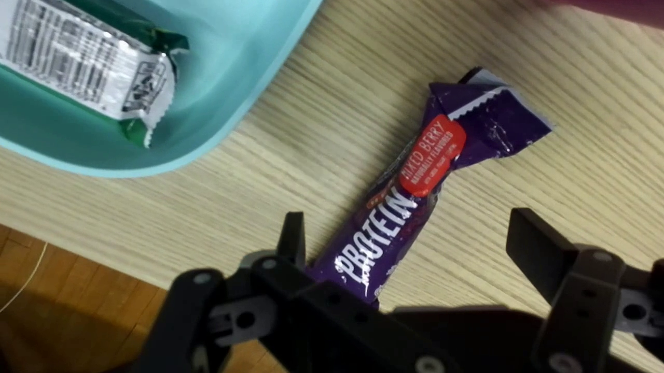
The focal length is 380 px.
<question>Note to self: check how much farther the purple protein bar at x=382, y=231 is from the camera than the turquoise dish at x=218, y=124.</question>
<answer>2.5 centimeters</answer>
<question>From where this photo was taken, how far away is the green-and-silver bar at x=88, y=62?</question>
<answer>13.4 centimeters</answer>
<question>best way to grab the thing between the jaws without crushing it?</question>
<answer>Gently, across its narrow middle</answer>
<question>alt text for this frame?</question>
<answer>A gripper hovers over a purple mixed berry protein bar on a wood-grain table, next to a turquoise container with another wrapped item in it.</answer>
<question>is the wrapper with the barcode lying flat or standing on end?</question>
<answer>It's lying flat.</answer>
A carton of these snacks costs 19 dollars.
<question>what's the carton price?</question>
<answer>19 dollars</answer>
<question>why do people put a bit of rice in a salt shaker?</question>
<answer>The rice soaks up moisture so the salt doesn't clump.</answer>
